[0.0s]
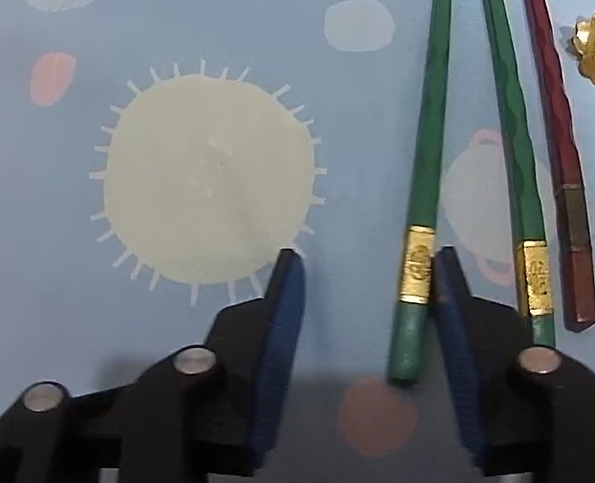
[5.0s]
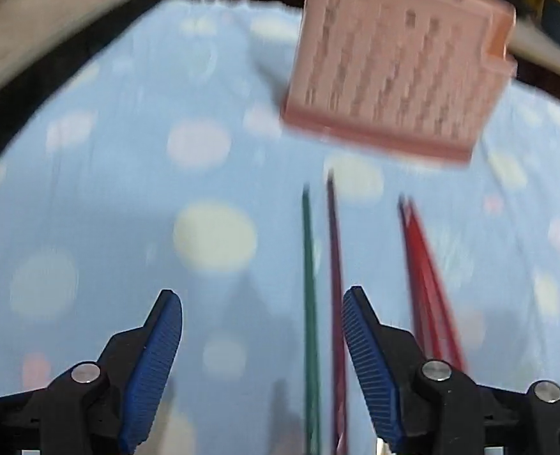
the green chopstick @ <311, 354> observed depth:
8.2 inches
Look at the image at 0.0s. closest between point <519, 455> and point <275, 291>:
point <519, 455>
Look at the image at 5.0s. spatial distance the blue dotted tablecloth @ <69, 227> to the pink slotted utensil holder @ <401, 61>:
10.4 inches
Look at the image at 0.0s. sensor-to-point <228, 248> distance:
5.3 inches
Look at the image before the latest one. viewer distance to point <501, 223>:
5.2 inches
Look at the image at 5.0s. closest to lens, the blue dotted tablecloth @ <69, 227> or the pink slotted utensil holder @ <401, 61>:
the blue dotted tablecloth
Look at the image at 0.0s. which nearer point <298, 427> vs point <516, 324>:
point <516, 324>
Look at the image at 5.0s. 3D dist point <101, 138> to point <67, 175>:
1.7 inches
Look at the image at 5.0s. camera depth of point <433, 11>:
9.1 inches
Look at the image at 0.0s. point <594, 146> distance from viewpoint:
5.4 inches
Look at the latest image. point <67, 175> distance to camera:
10.0 inches
